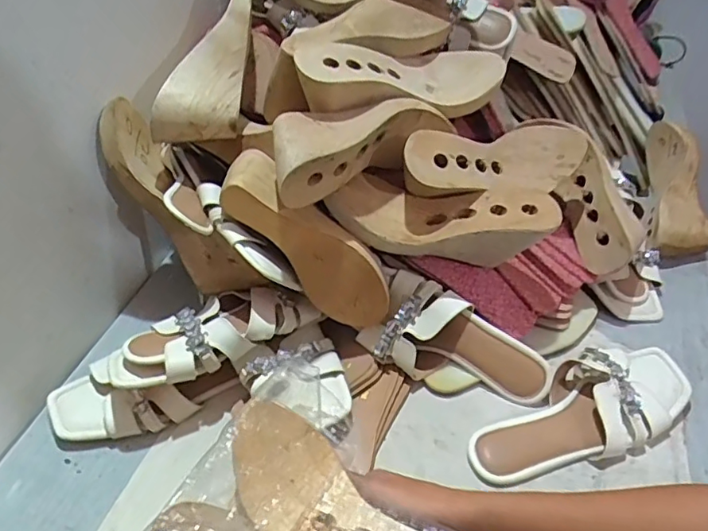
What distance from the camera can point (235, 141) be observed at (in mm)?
583

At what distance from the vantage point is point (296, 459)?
0.422 m

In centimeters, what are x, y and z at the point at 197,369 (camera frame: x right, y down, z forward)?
(-14.9, 9.9, 52.3)

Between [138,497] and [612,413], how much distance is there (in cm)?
46.0

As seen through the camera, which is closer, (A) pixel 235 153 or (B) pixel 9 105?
(B) pixel 9 105

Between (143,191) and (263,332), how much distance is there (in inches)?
7.40

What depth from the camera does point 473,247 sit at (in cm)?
56.4

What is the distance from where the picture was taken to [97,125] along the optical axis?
1.784 feet

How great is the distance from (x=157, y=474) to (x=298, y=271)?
237 mm

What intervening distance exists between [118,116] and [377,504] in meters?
0.434

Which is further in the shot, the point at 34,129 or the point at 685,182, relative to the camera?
the point at 685,182

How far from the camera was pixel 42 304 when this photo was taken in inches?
21.52

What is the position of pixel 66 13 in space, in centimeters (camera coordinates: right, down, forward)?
(-25.9, -22.8, 49.5)

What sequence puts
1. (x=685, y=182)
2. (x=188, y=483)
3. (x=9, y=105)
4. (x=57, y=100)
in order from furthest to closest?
(x=685, y=182)
(x=57, y=100)
(x=9, y=105)
(x=188, y=483)

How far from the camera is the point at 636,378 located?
1.834ft

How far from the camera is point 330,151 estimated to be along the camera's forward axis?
1.591ft

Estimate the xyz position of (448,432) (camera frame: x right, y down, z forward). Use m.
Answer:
(0.096, 0.170, 0.557)

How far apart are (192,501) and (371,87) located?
1.242 ft

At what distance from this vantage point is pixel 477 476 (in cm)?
51.9

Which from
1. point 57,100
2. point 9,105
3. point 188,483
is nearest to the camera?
point 188,483

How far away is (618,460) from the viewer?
1.723ft

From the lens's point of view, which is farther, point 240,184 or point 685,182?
point 685,182

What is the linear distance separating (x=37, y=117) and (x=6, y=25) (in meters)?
0.074
